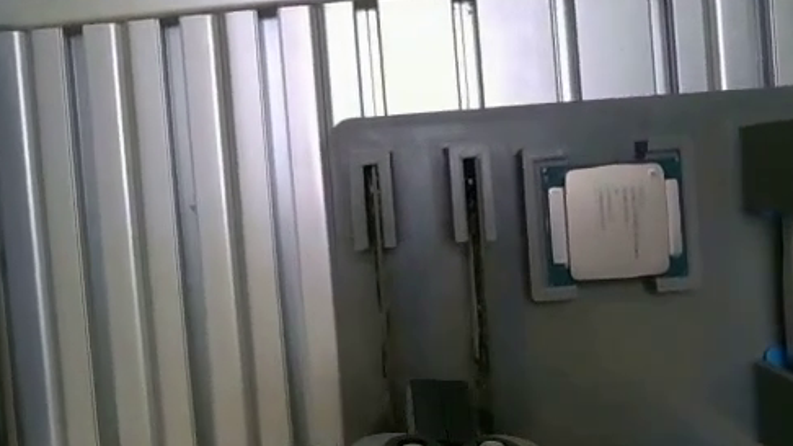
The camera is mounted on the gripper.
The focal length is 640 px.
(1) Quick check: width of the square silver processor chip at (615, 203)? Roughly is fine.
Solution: 4 cm
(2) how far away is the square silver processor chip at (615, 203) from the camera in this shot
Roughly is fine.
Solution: 24 cm
